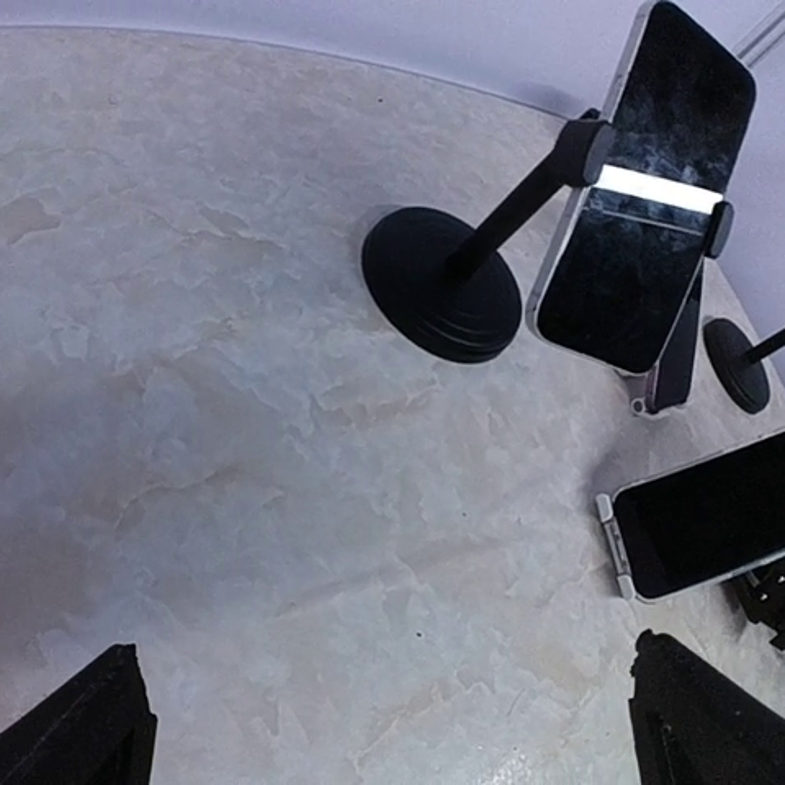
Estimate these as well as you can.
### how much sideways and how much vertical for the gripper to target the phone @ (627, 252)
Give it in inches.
Right 3.6 in, up 1.8 in.

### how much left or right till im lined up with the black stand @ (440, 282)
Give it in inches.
Right 1.4 in.

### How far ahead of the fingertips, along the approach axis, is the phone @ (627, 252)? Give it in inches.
Around 5.6 in.

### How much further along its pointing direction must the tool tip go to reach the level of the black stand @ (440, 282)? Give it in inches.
Around 10.8 in.

